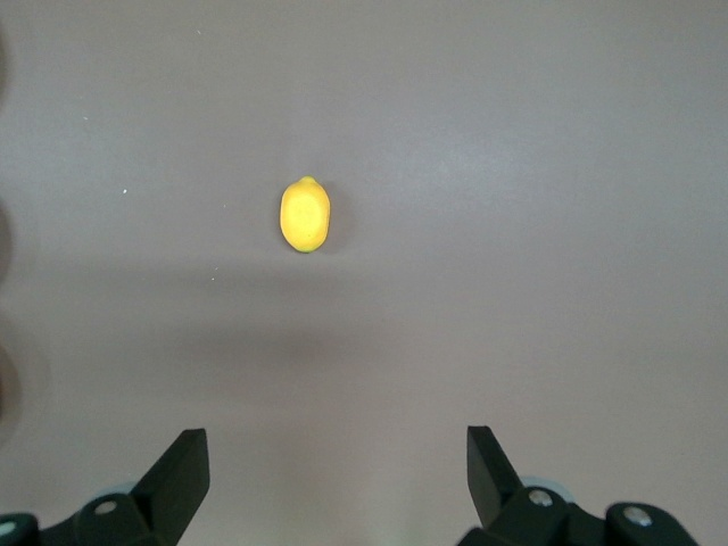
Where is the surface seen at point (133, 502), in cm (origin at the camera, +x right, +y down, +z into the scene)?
(-5.8, 5.7, 10.9)

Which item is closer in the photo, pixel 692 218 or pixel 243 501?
pixel 692 218

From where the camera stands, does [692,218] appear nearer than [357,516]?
Yes

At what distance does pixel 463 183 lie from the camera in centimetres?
56.1

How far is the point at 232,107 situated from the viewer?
1.810 feet

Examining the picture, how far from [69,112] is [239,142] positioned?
22.0 cm

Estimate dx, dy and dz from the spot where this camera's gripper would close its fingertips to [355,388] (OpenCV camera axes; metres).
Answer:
(-0.005, 0.095, 0.436)

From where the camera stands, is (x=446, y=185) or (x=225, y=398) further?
(x=225, y=398)

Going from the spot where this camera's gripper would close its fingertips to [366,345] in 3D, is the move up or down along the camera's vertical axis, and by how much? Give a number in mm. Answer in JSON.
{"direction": "down", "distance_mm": 35}

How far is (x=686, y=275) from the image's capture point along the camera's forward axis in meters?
0.572

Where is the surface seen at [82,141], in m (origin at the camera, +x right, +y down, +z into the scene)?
(-0.365, -0.171, 0.560)

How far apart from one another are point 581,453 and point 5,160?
34.06 inches

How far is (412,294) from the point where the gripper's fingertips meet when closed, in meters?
0.425

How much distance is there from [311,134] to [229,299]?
24.0 cm

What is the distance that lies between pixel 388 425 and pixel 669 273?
0.424m

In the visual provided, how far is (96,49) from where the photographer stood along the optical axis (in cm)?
54.4

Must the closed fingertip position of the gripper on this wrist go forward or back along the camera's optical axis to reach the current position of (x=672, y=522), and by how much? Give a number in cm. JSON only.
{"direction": "back", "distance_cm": 6.9}

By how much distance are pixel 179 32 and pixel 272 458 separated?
1.879ft

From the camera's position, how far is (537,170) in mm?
557

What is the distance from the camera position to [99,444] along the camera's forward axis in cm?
61.6

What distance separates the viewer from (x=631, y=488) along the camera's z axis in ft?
2.016

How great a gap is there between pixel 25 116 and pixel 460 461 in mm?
734

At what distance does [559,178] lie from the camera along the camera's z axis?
21.96 inches

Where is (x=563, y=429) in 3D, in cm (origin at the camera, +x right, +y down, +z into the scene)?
(27.2, 21.4, 60.4)

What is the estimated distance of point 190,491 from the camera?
135mm
